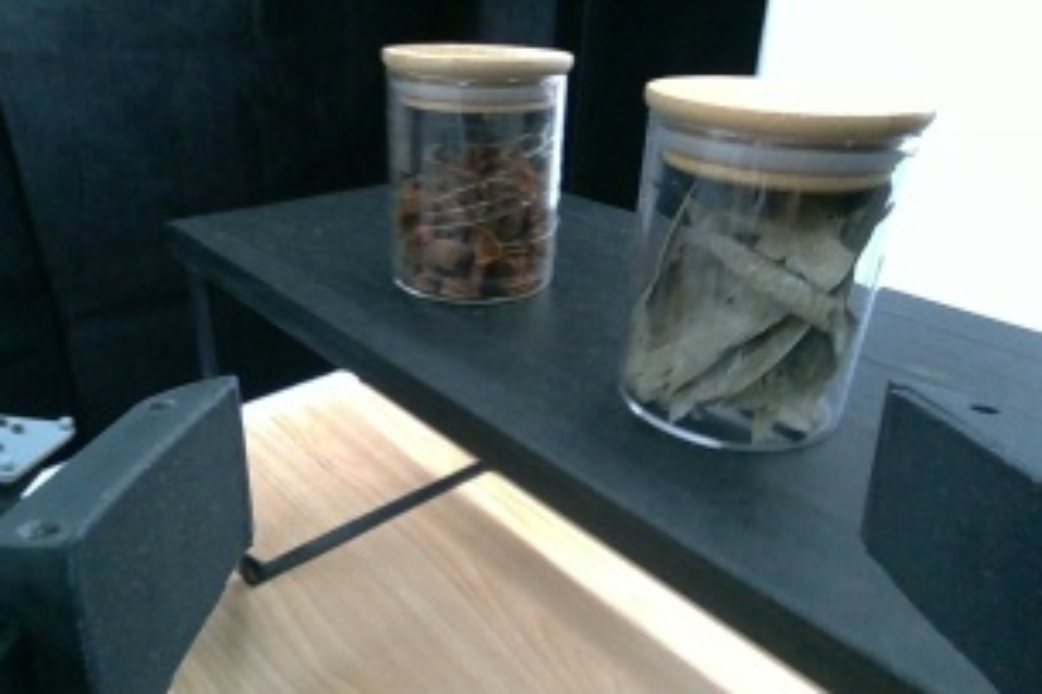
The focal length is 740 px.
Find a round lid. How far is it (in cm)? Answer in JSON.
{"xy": [766, 107], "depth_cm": 15.9}
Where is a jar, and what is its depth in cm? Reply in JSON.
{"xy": [473, 94], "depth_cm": 24.4}
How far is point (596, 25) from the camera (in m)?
1.530
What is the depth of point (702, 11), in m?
1.474
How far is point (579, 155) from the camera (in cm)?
167.4
